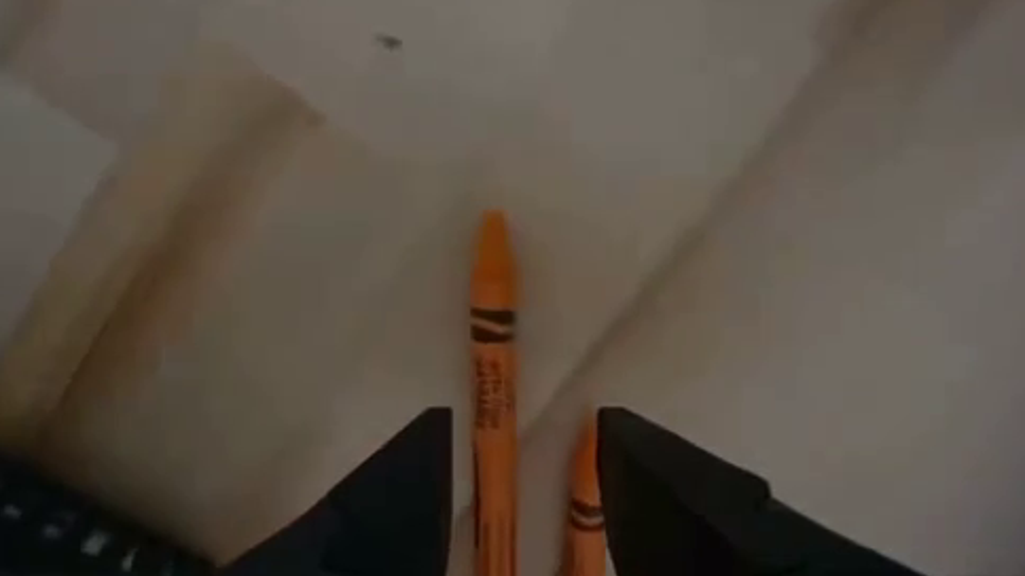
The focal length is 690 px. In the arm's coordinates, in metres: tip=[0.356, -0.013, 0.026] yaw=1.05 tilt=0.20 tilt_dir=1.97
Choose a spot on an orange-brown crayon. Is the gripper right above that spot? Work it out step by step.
Orange-brown crayon: pixel (496, 270)
Going straight down, the gripper lands at: (513, 402)
Gap right in the image ≈ -0.003 m
Gap up in the image ≈ 0.025 m
Image right, in the arm's axes = (cos(yaw), sin(yaw)) = (cos(1.05), sin(1.05)) = (0.498, 0.867)
Image up, in the arm's axes = (-sin(yaw), cos(yaw)) = (-0.867, 0.498)
Move = gap right × image right + gap up × image up = -0.003 × (0.498, 0.867) + 0.025 × (-0.867, 0.498) = (-0.023, 0.010) m
Target = tip + move = (0.356, -0.013) + (-0.023, 0.010) = (0.333, -0.003) m
Distance to move = √((-0.023)² + 0.010²) = 0.025 m
Lined up (within 0.02 m)? 0.025 ≥ 0.02, so no
